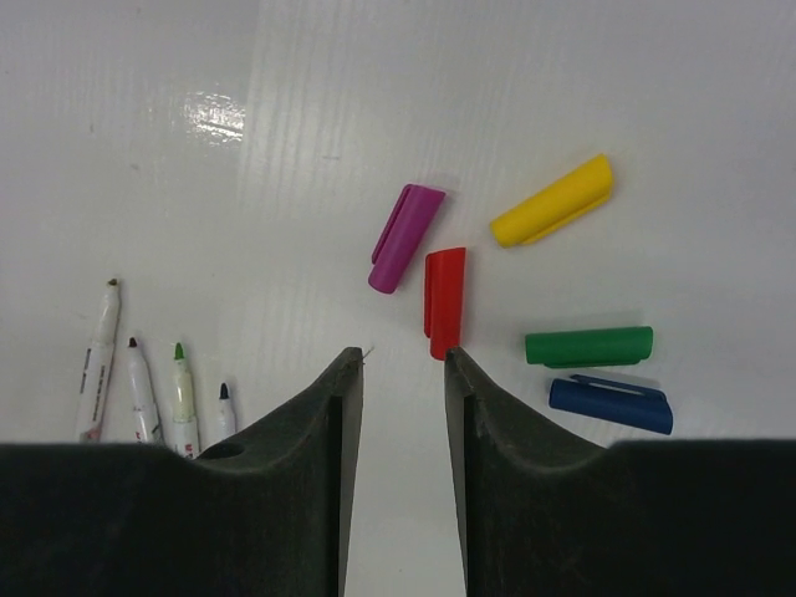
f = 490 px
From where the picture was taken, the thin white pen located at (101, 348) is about 21.4 cm away.
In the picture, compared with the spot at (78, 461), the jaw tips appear higher.
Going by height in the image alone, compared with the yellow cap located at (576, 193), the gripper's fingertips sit lower.
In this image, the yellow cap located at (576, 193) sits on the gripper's right.
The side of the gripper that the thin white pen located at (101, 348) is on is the left.
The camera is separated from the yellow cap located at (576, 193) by 15.6 cm.
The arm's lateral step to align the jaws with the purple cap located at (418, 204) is 0.5 cm right.
